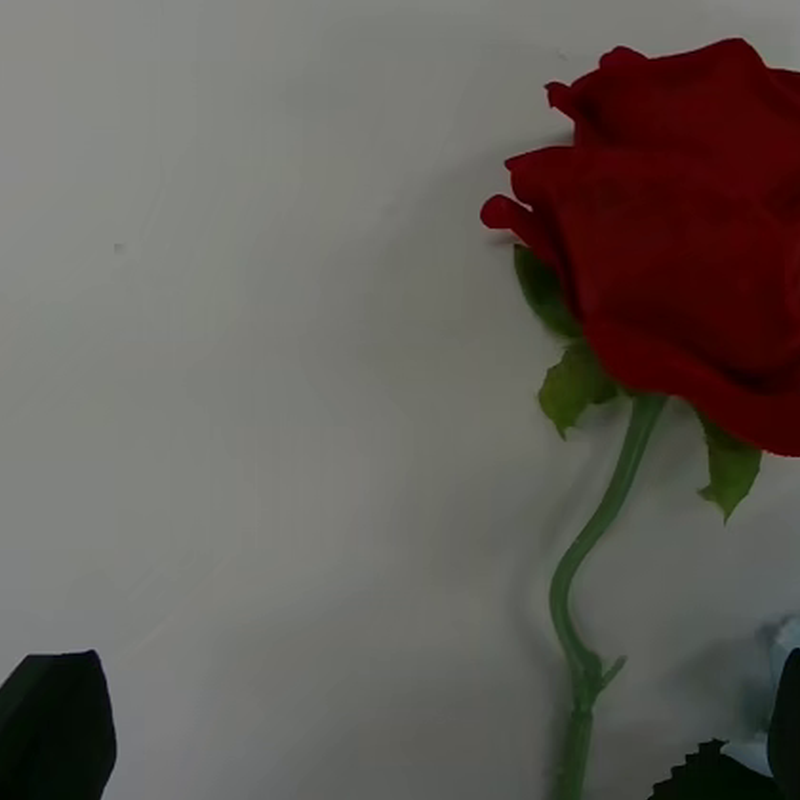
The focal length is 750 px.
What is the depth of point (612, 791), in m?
0.189
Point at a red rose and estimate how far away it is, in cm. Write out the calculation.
Position in the image: (730, 235)
Opposite edges: (641, 391), (788, 71)
Size in the image = √((788 − 641)² + (391 − 71)²) = 352 px
Physical size ≈ 6.2 cm
Distance from the camera = focal length × physical size ÷ size in the image = 750 × 6.2 ÷ 352 = 13.2 cm
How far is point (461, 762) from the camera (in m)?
0.182
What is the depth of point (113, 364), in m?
0.167
